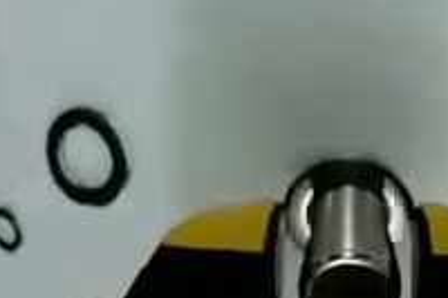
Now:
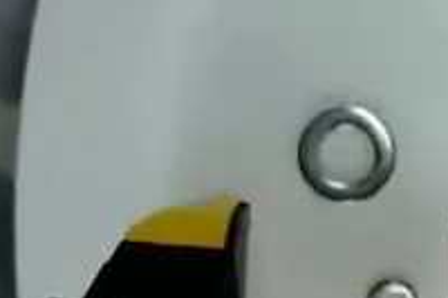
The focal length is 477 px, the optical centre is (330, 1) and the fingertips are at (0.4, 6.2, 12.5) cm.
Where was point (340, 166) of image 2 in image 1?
[85, 166]
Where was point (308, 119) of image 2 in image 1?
[53, 120]
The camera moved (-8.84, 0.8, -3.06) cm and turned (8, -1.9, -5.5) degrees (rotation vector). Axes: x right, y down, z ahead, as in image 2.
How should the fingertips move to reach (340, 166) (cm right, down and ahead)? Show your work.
Match in image 1: (85, 166)
Lens distortion: too large to triangulate
Estimated depth ≈ 16.5 cm
Right of the camera ≈ 0.4 cm
Down from the camera ≈ 5.9 cm
Offset = (right, down, depth) − fingertips = (0.4, 5.9, 16.5) − (0.4, 6.2, 12.5) = (0.0, -0.3, 4.0) cm
Would closing now pinch that exact spot? no
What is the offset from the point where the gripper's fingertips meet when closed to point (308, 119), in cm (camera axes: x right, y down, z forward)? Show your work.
Match in image 1: (53, 120)
Lens distortion: too large to triangulate
Estimated depth ≈ 17.1 cm
Right of the camera = (x − centre x) × depth / focal length = (308 − 330) × 17.1 / 477 = -0.8 cm
Down from the camera = (y − centre y) × depth / focal length = (119 − 1) × 17.1 / 477 = 4.2 cm
Offset = (right, down, depth) − fingertips = (-0.8, 4.2, 17.1) − (0.4, 6.2, 12.5) = (-1.2, -2.0, 4.6) cm
Would closing now pinch that exact spot? no
